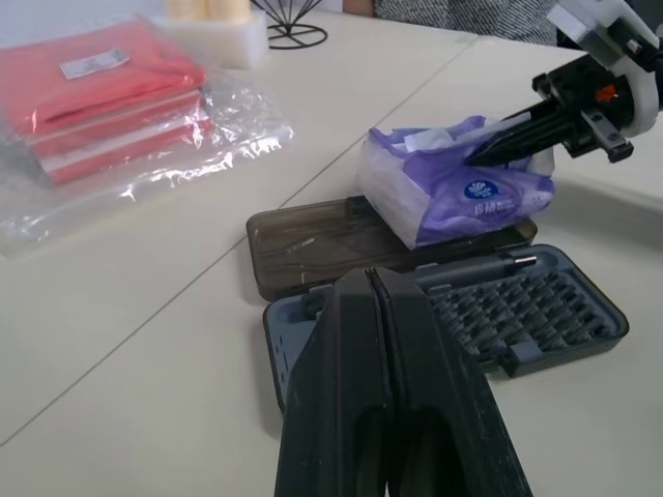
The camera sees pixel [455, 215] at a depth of 25.8 centimeters.
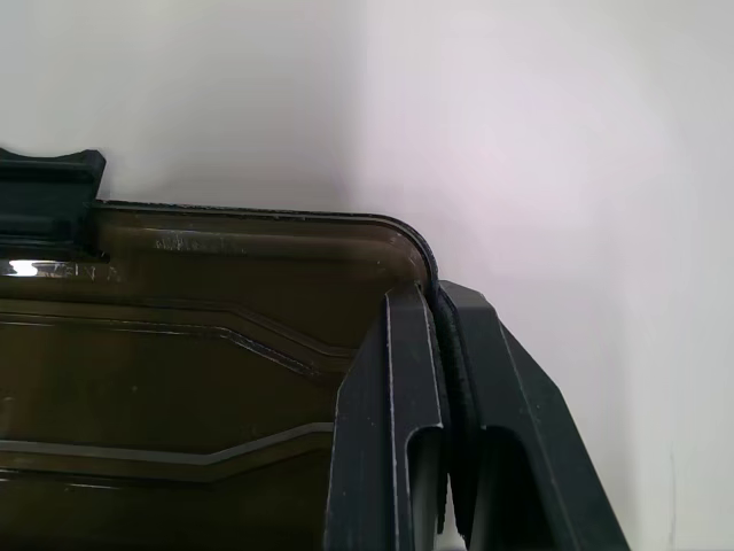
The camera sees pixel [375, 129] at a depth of 11.6 centimeters.
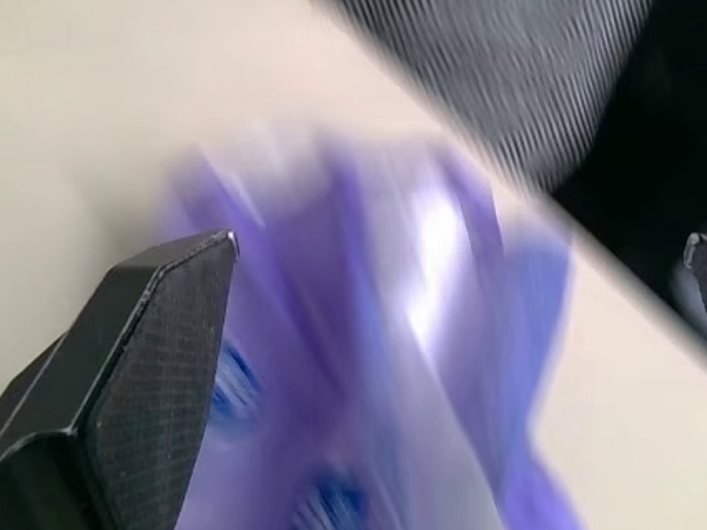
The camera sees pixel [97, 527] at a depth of 6.5 centimeters.
